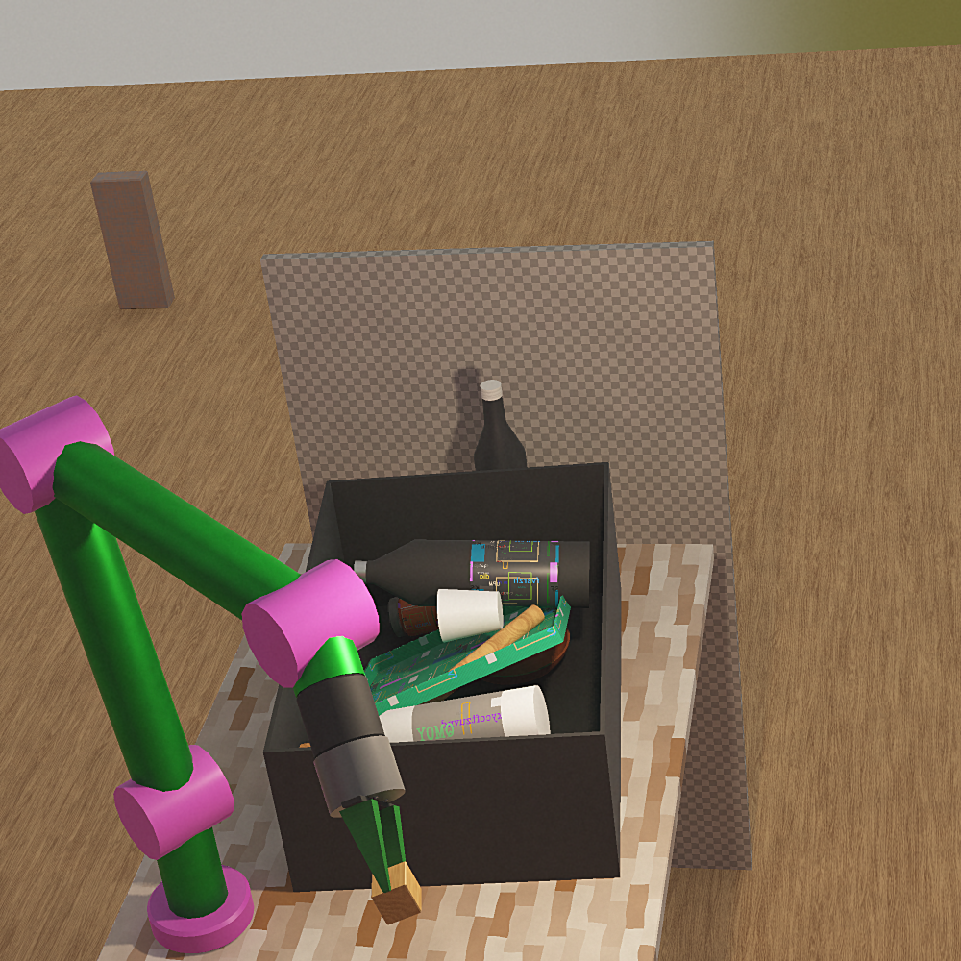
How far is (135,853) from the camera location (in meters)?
3.818

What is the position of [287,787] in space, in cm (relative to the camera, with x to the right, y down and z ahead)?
(-22.7, 36.2, 242.4)

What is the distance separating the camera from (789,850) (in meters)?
3.623

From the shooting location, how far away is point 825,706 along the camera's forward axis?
155.58 inches

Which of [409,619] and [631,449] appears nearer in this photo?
[409,619]

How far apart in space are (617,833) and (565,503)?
580 mm

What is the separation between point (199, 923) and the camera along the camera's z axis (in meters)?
2.434

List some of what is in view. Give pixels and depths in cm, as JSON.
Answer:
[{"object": "bottle", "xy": [485, 571], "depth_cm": 267.6}]

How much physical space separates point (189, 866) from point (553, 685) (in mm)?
617

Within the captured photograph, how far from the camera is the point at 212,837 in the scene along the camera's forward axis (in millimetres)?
2419

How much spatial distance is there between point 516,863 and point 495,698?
0.678ft

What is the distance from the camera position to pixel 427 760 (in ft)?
7.838

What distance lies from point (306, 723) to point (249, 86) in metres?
5.491

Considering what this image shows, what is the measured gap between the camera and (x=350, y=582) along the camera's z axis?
207.7 cm

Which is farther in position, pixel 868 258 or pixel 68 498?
pixel 868 258

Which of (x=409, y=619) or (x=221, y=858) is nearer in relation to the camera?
(x=221, y=858)

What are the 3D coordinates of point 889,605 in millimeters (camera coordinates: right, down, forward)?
(837, 257, 4204)

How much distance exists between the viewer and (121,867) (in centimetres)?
379.1
